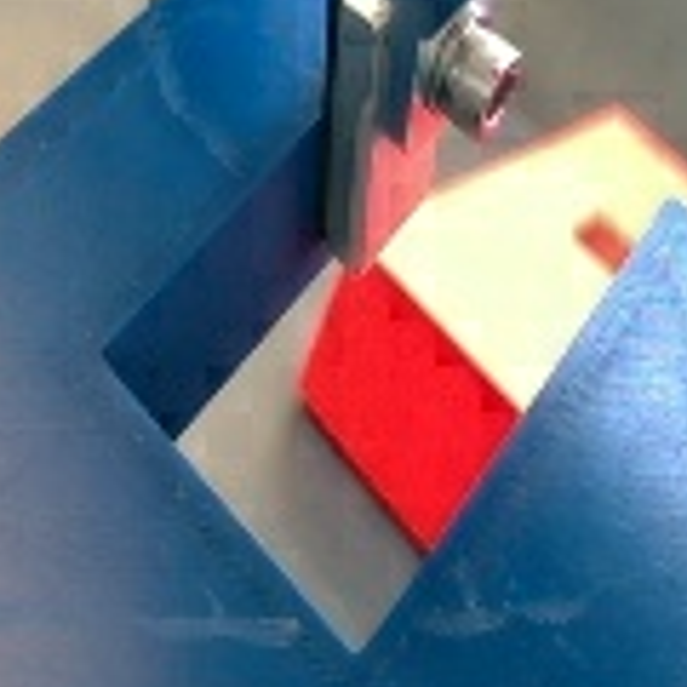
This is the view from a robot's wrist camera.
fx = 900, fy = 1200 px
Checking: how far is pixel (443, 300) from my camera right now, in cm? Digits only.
26.9
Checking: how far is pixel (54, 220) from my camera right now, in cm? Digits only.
12.1
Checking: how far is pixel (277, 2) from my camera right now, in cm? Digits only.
14.1
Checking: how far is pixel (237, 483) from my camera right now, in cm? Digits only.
26.6
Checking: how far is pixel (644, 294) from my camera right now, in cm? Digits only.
12.4
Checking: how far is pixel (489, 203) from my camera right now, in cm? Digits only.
32.4
